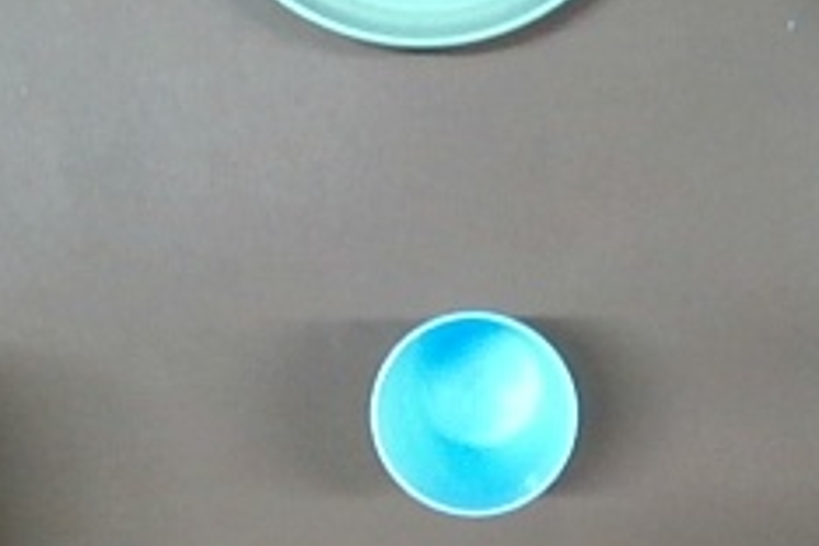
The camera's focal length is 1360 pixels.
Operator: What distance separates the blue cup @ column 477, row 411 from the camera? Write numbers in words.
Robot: five hundred eighty-three millimetres
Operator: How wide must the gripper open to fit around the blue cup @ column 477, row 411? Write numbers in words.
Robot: eighty-four millimetres
